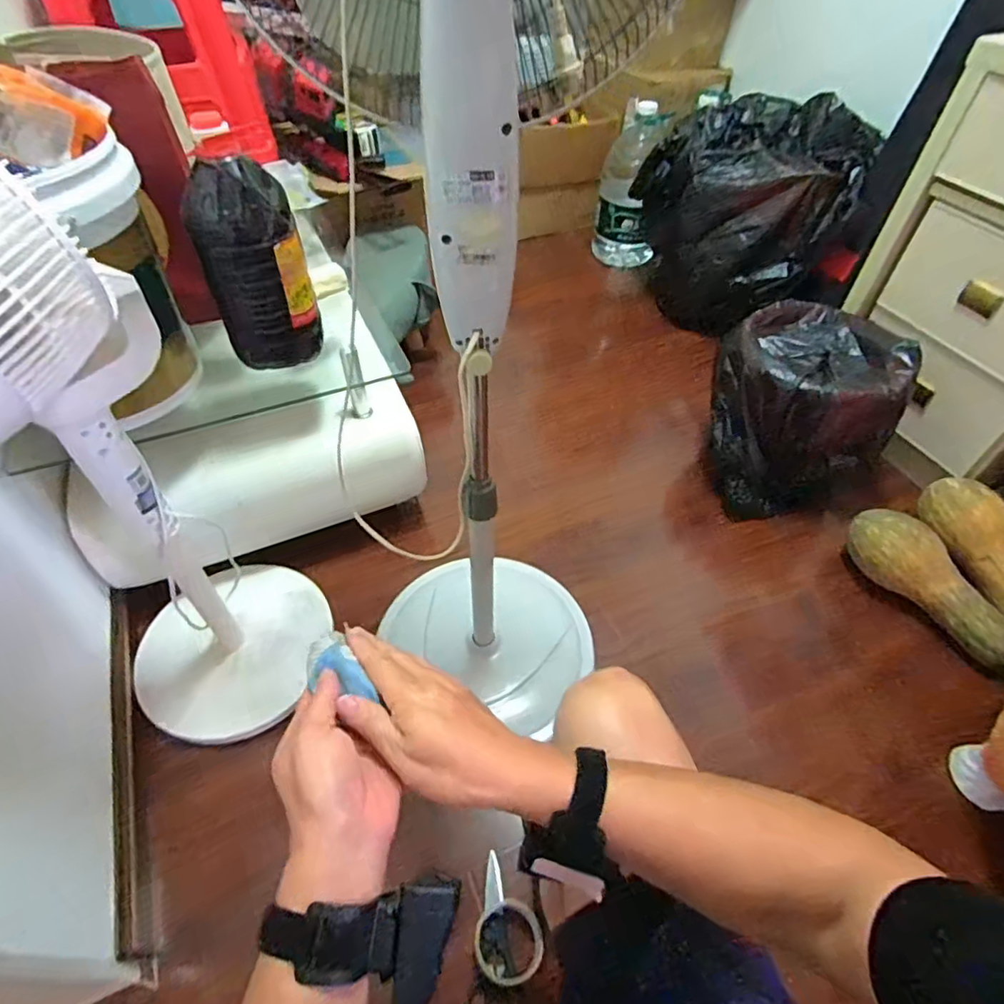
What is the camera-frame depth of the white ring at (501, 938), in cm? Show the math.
Edge pixels: (508, 899), (508, 988)
True size across the line of sight ≈ 11.7 cm
Size in the image = 988 - 899 = 89 px
Focal length ≈ 570 px
Distance from the camera = focal length · true size / size in the image = 570 · 11.7 / 89 = 74.9 cm
